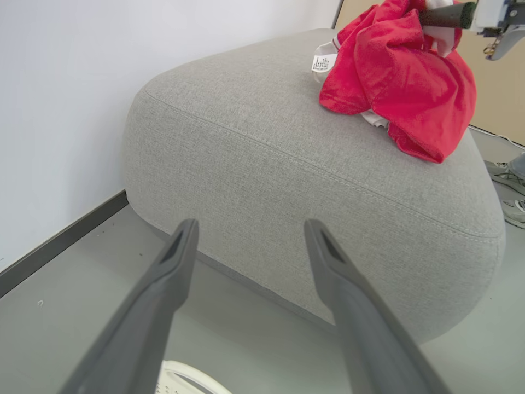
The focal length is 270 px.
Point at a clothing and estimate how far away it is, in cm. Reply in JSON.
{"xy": [398, 82], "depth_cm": 28.2}
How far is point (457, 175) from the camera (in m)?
0.301
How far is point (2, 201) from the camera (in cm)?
36.7
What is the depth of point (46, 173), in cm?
41.2
